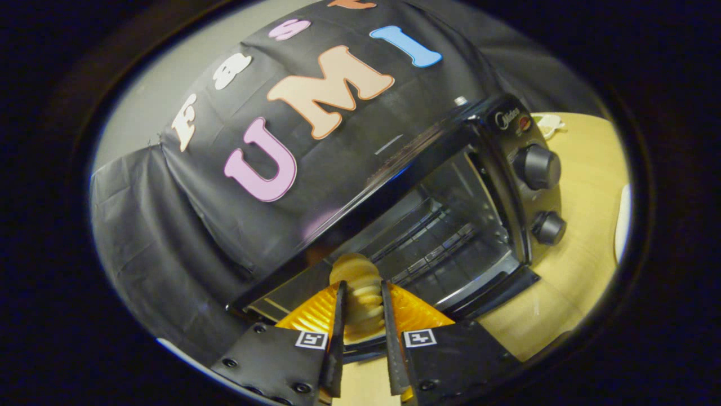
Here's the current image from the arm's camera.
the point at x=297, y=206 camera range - 64.5 cm
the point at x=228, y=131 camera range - 51.8 cm
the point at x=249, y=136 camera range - 52.7 cm
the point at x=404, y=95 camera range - 47.8 cm
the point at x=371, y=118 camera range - 51.4 cm
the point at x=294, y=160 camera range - 57.2 cm
